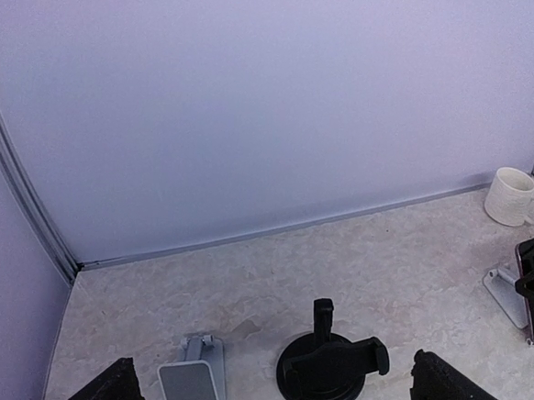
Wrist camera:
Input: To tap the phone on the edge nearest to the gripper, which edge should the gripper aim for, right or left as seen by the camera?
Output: left
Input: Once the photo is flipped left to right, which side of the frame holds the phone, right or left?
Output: left
